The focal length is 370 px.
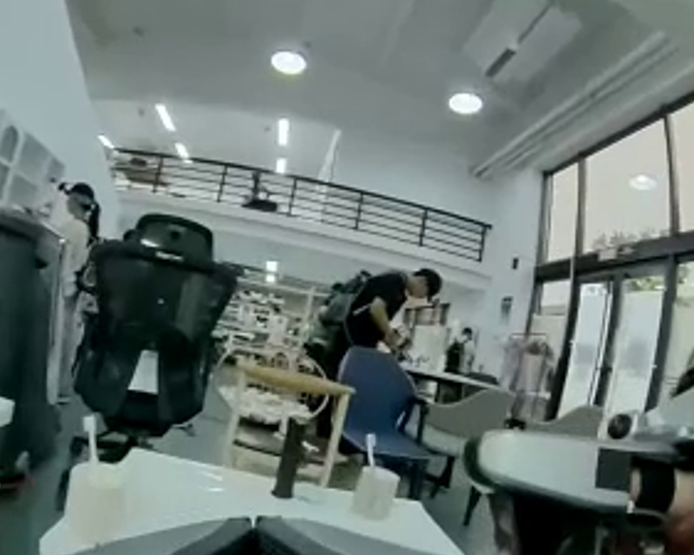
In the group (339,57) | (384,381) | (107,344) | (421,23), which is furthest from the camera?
(339,57)

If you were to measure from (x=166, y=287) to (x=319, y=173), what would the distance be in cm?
616.2

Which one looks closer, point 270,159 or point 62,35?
point 62,35

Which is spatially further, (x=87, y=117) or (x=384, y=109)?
(x=384, y=109)

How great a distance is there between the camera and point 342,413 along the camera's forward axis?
1.16 meters

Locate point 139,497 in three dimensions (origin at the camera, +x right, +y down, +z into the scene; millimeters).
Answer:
(-359, 396, 526)

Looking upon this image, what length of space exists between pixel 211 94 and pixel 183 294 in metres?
6.33

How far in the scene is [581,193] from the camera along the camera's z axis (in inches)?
217.92

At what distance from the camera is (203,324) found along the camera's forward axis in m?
1.32

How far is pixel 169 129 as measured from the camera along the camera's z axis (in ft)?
21.25

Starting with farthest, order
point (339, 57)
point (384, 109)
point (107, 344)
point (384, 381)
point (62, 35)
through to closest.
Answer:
point (384, 109) → point (339, 57) → point (62, 35) → point (384, 381) → point (107, 344)

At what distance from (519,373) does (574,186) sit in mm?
3019

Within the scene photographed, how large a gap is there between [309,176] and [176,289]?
608.0 centimetres

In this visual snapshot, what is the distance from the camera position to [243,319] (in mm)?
6126

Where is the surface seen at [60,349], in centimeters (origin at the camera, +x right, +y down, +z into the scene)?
(-127.6, 29.6, 133.5)

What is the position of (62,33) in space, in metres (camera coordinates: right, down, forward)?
(-2.309, -2.306, 2.449)

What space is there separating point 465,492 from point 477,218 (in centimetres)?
568.7

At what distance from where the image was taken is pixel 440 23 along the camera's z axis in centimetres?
506.4

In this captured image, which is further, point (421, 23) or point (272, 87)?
point (272, 87)

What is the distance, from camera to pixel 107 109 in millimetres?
6139

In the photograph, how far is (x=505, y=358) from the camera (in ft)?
18.84

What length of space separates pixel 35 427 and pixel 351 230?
581.5 cm

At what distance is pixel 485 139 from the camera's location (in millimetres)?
7085
